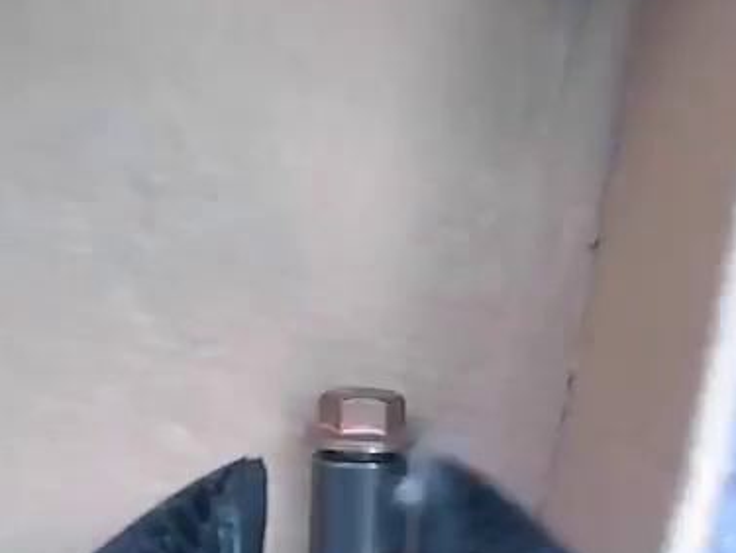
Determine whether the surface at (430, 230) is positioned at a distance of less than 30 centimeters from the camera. yes
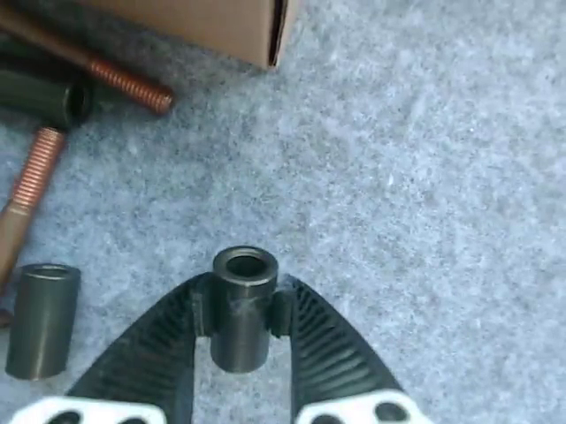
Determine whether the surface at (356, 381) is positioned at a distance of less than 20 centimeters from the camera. yes
